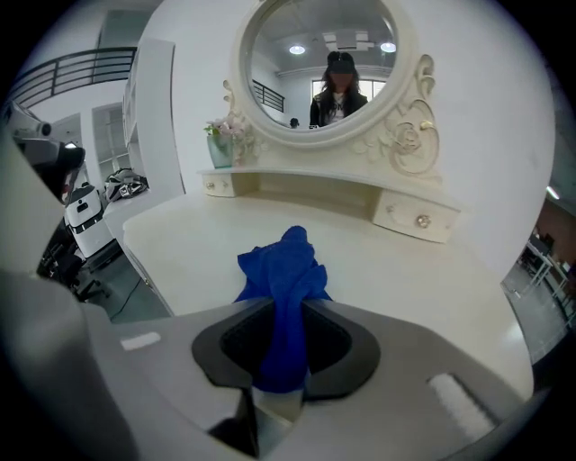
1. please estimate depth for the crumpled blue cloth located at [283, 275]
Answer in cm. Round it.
roughly 11 cm
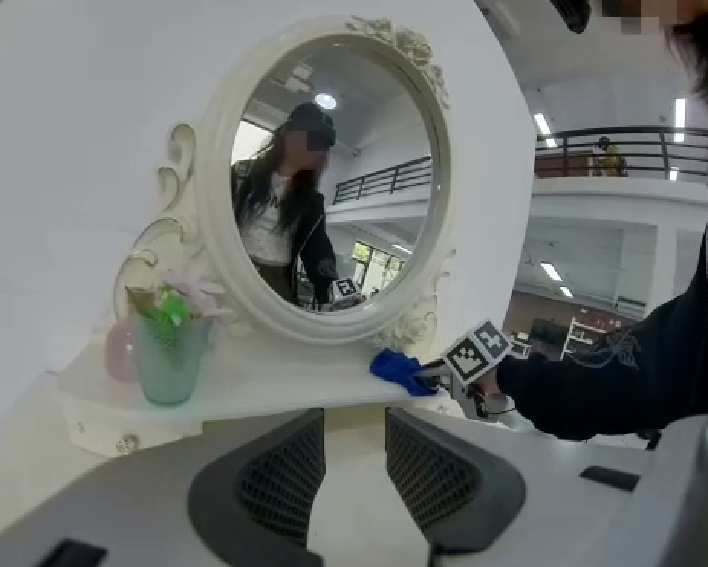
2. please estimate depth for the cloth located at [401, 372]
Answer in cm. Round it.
roughly 45 cm
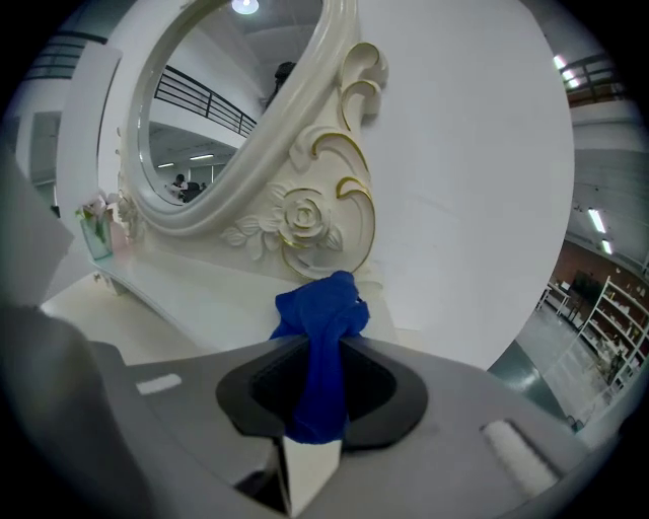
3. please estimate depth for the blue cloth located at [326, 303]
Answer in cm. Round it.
roughly 11 cm
